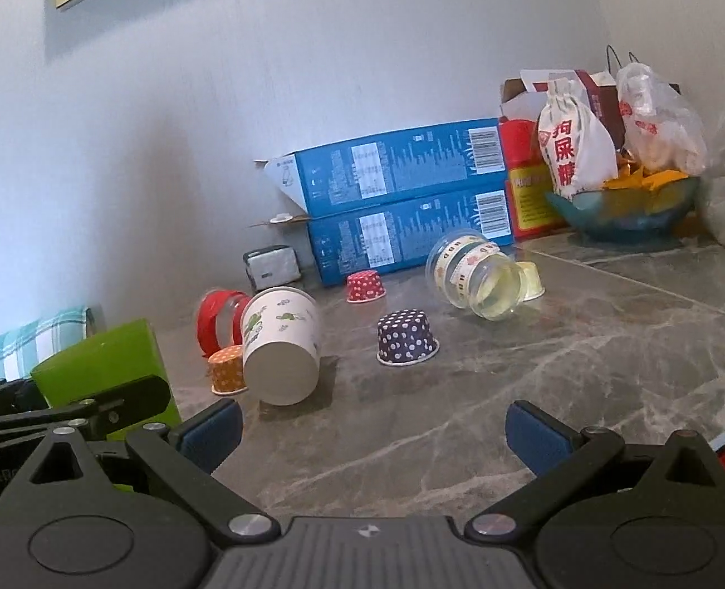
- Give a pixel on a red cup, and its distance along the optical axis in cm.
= <219, 320>, 37.3cm
